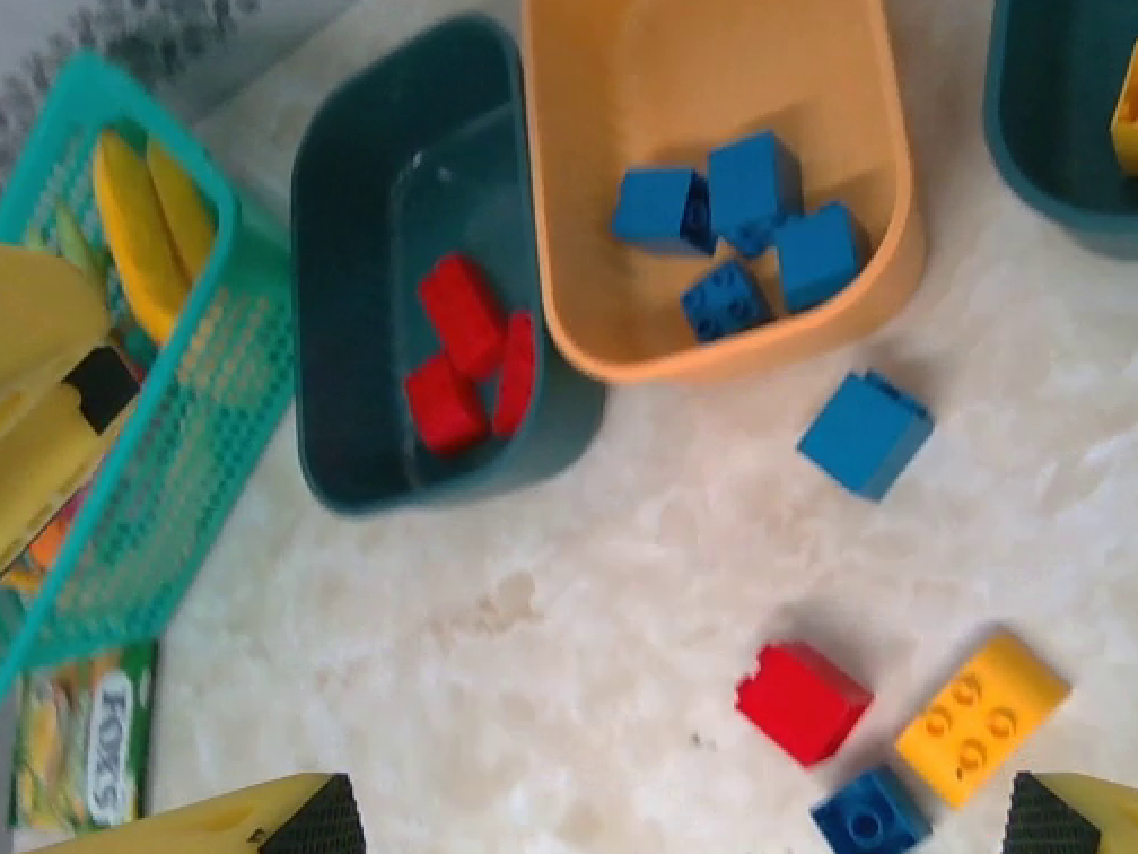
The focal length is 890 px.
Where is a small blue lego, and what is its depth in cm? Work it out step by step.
Location: (868, 432)
Edges: (835, 477), (900, 391)
Apparent span = sqrt((900 - 835)^2 + (477 - 391)^2) = 108 px
Actual span: about 4.2 cm
Depth = focal length * actual span / apparent span = 890 * 4.2 / 108 = 34.6 cm
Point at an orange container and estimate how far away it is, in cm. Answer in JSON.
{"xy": [671, 44], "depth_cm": 44.9}
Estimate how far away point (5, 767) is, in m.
0.724
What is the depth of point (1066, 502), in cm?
33.1
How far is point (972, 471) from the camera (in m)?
0.350
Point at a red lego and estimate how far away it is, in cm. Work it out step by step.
Location: (798, 699)
Edges: (760, 670), (846, 736)
Apparent span = sqrt((846 - 760)^2 + (736 - 670)^2) = 108 px
Actual span: about 4.1 cm
Depth = focal length * actual span / apparent span = 890 * 4.1 / 108 = 33.8 cm
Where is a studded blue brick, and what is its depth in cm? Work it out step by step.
Location: (753, 172)
Edges: (713, 225), (787, 151)
Apparent span = sqrt((787 - 713)^2 + (225 - 151)^2) = 105 px
Actual span: about 4.4 cm
Depth = focal length * actual span / apparent span = 890 * 4.4 / 105 = 37.3 cm
